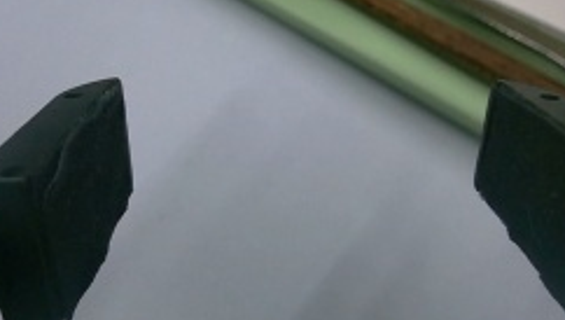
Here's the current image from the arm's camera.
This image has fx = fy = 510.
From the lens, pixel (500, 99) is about 4.0 inches away.
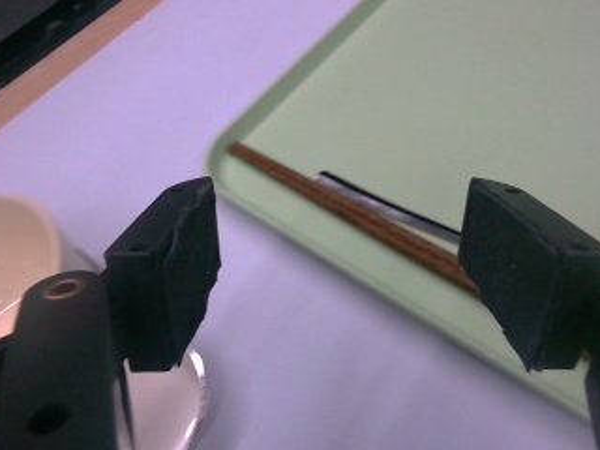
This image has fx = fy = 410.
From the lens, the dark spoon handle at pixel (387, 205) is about 8.6 inches away.
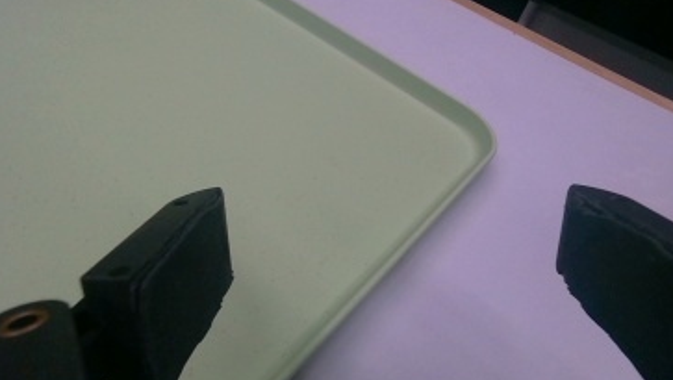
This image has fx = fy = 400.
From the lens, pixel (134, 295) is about 2.4 inches away.
